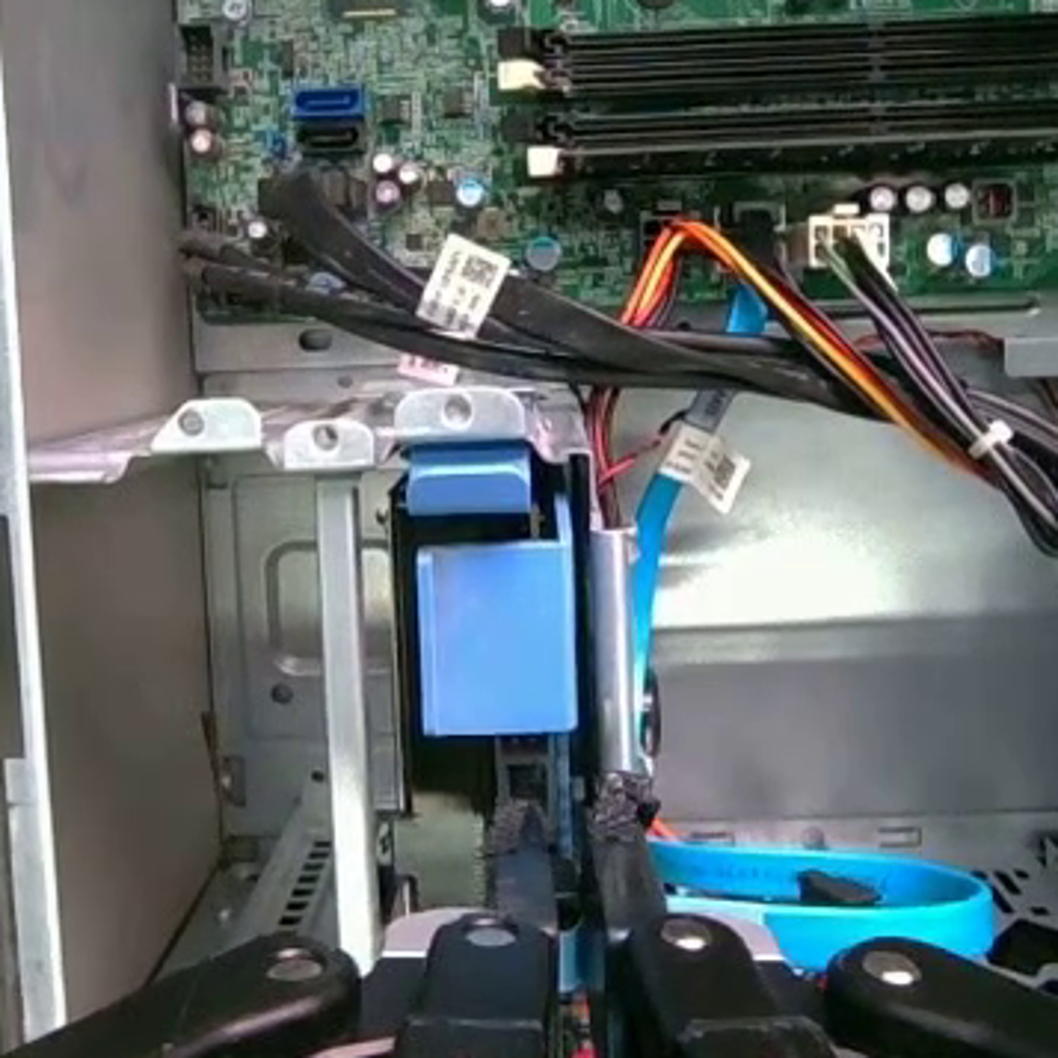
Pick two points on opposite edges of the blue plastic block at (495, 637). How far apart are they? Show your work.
True size: about 2.6 cm
Edge pixels: (493, 542), (498, 732)
Size in pixels = sqrt((498 - 493)^2 + (732 - 542)^2) = 190 px
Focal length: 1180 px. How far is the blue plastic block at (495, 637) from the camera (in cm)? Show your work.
Distance from the camera = focal length * true size / size in pixels = 1180 * 2.6 / 190 = 16.1 cm
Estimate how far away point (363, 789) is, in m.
0.164
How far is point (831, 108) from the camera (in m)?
0.281
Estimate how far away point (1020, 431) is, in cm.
23.9
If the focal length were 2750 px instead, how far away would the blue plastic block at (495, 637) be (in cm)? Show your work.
Distance from the camera = focal length * true size / size in pixels = 2750 * 2.6 / 190 = 37.6 cm
